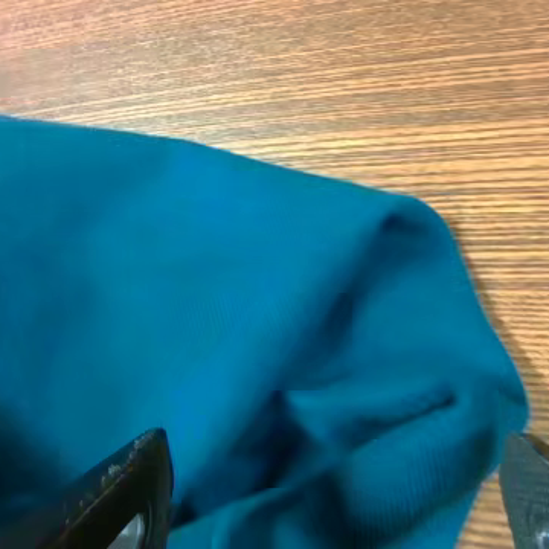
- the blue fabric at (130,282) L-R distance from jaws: Left 71mm
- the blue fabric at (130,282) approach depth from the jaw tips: 73mm
